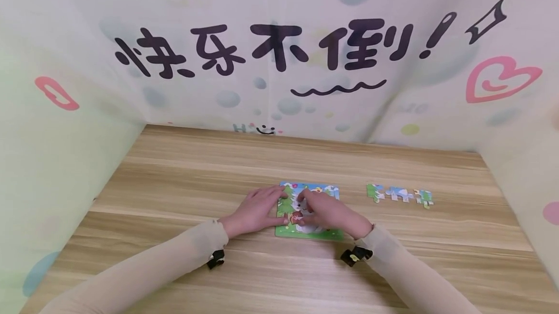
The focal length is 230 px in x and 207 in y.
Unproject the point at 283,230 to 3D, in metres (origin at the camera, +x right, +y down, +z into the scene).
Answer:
(0.009, 0.183, 0.512)

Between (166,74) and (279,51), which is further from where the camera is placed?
(166,74)

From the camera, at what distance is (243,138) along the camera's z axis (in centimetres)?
68.0

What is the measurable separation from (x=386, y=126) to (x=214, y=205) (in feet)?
1.686

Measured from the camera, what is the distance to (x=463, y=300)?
34.3 centimetres

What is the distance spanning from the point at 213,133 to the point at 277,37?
1.229 ft

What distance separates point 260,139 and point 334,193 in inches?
10.84

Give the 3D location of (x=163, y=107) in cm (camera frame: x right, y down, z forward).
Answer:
(-29.8, -14.0, 59.8)

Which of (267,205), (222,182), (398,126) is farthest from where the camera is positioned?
(398,126)

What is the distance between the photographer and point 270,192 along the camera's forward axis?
1.730 feet

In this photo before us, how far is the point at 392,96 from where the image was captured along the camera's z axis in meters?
0.532

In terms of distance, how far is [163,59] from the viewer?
463 millimetres

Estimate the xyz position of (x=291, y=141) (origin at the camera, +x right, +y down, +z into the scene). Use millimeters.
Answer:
(35, -50, 686)

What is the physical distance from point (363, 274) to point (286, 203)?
0.745 ft

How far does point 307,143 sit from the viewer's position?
0.684m

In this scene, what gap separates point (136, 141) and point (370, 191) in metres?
0.660

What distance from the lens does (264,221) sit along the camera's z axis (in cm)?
47.3

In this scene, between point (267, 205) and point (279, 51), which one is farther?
point (267, 205)

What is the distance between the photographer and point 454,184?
2.004ft

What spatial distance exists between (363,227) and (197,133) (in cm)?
53.6

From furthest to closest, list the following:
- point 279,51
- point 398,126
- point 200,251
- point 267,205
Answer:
point 398,126, point 267,205, point 279,51, point 200,251

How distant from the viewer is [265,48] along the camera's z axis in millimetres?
441

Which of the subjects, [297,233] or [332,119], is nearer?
[297,233]
